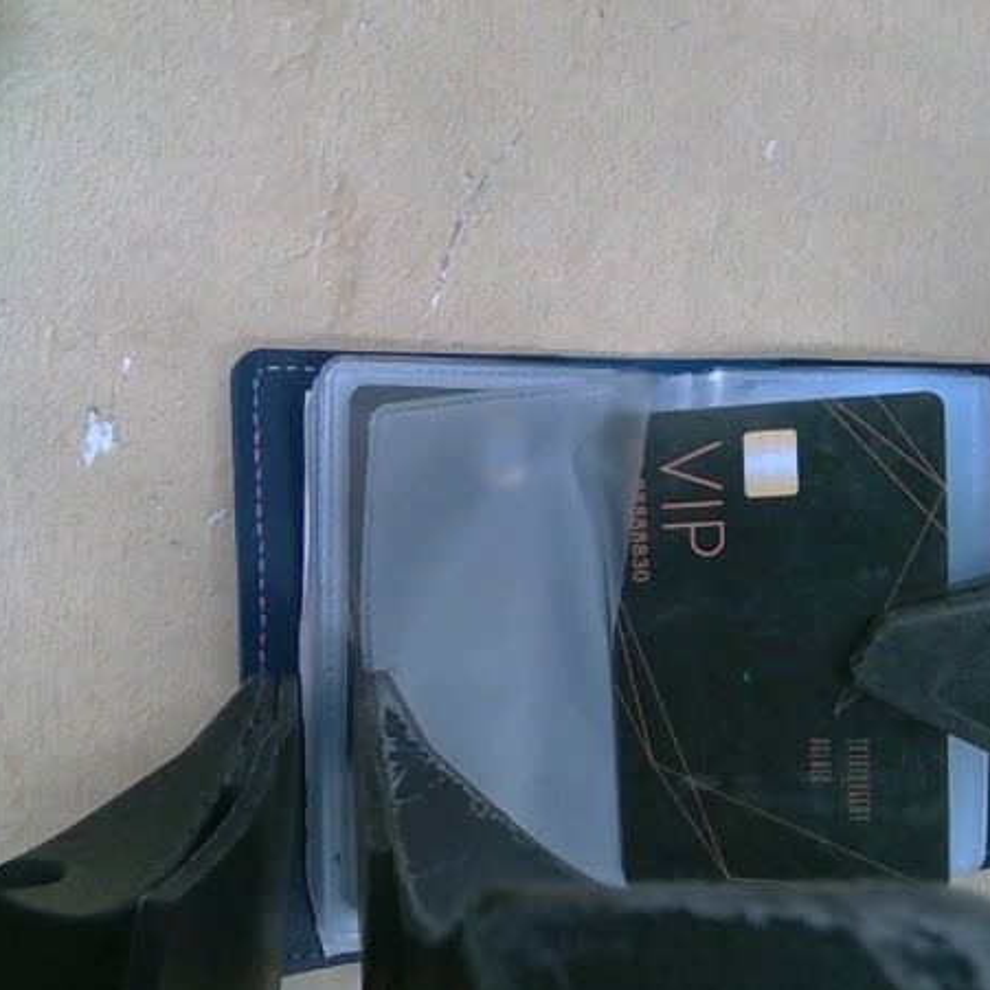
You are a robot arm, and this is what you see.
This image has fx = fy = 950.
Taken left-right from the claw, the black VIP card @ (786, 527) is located 82 millimeters to the right.
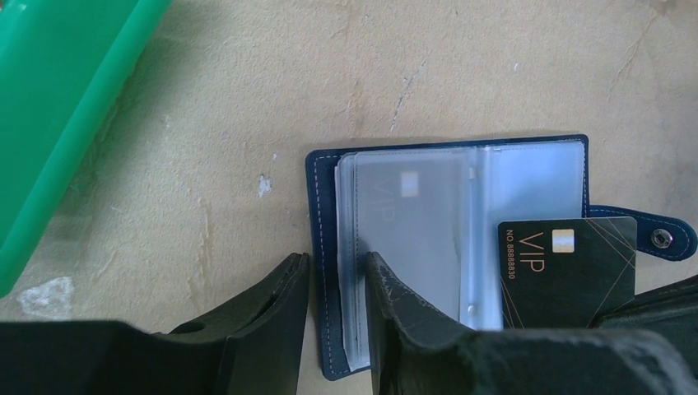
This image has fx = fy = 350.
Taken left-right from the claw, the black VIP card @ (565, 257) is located 103 millimeters to the right.
